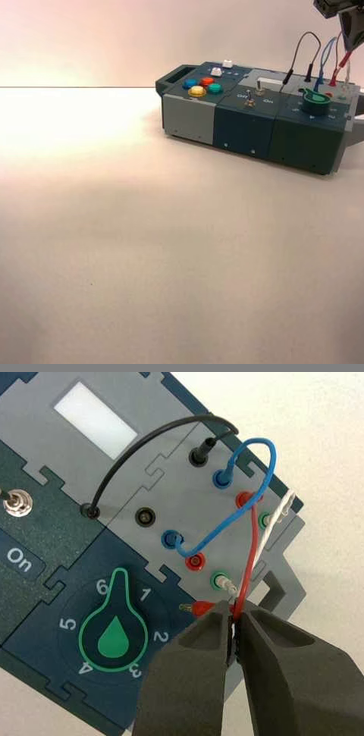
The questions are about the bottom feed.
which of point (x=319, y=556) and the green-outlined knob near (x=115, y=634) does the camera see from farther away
point (x=319, y=556)
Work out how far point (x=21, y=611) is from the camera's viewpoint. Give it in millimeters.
214 millimeters
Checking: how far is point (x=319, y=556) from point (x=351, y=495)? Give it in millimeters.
78 millimeters
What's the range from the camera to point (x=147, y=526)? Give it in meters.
0.222 meters
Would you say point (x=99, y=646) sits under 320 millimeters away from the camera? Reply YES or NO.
YES
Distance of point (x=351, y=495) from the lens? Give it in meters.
0.339 meters
